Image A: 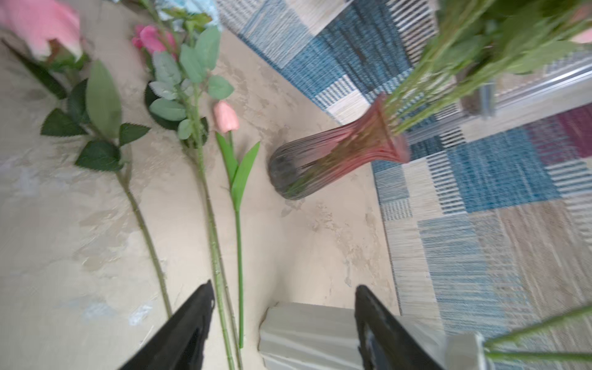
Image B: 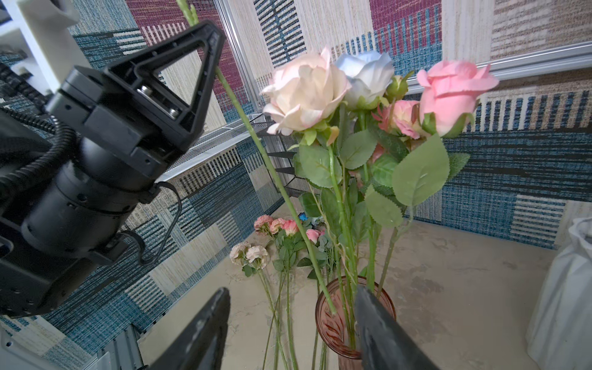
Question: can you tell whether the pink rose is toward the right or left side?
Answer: right

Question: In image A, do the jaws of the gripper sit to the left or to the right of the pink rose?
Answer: right

